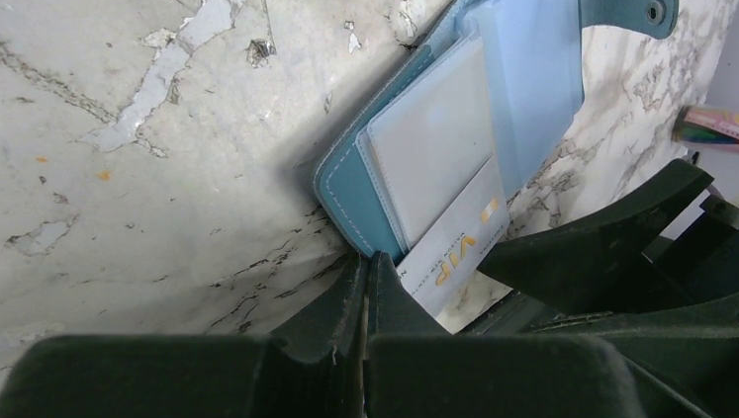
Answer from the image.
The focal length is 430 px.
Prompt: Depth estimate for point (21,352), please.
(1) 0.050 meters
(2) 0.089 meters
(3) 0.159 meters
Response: 2

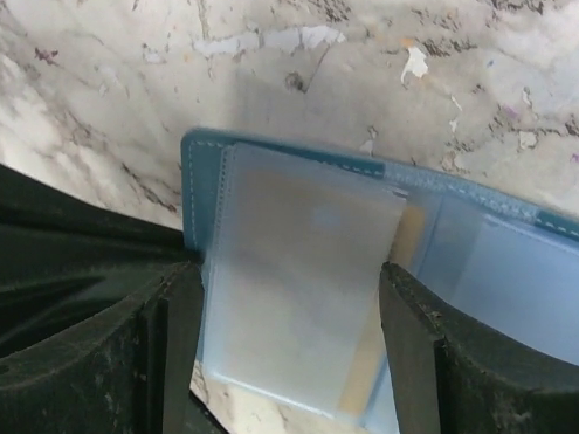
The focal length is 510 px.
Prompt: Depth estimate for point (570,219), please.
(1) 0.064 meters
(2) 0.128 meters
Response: 2

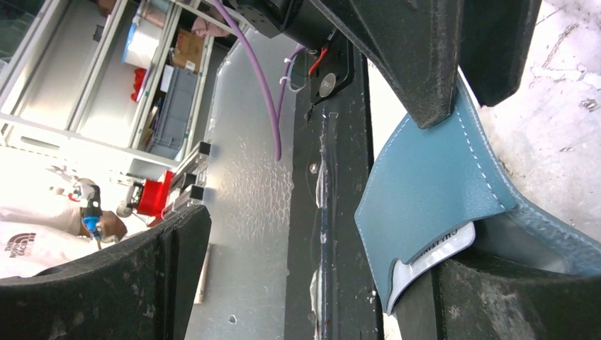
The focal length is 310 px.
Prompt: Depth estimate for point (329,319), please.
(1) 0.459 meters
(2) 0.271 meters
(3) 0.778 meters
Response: 2

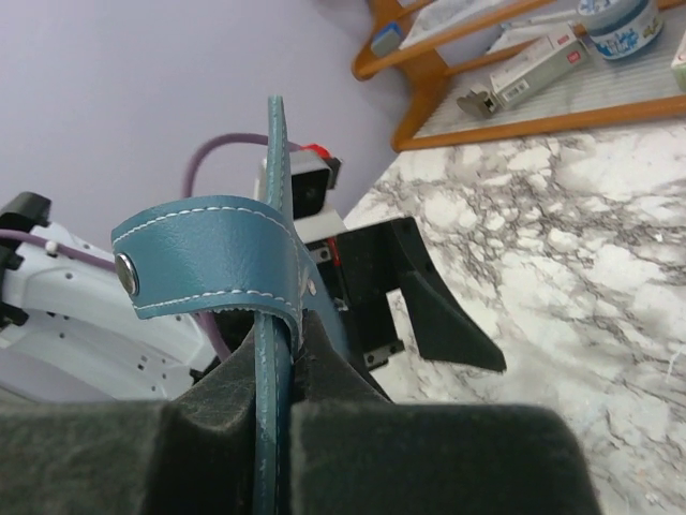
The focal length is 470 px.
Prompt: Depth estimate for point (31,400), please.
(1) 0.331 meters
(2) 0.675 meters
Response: 2

